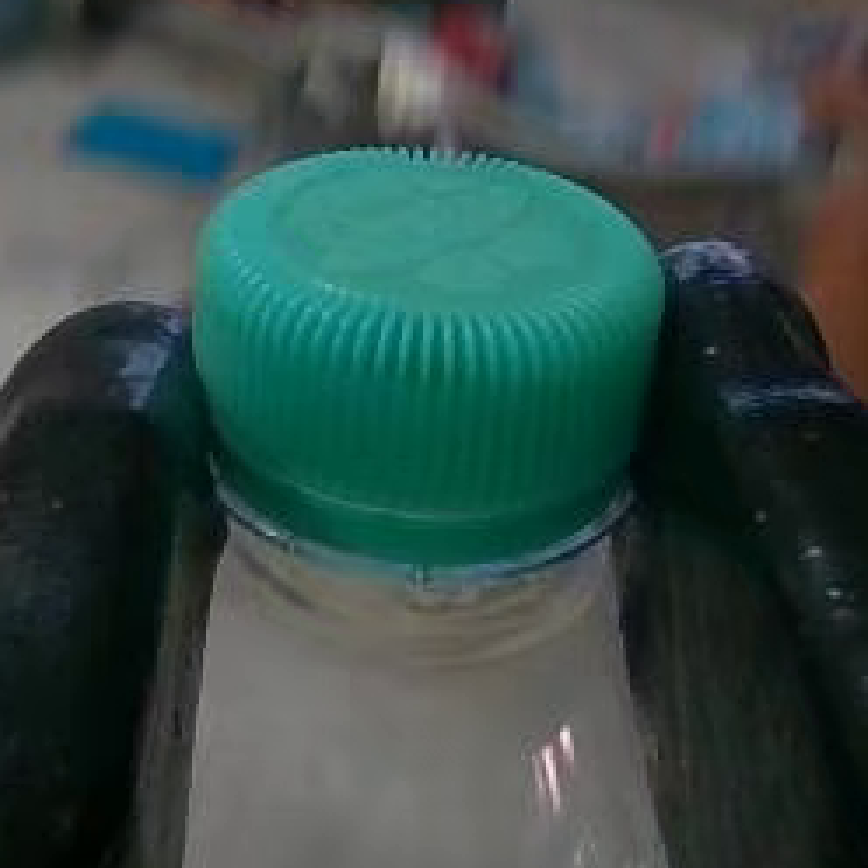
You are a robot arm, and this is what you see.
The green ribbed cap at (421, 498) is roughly 1 inch across.
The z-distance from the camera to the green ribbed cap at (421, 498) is 3 inches.
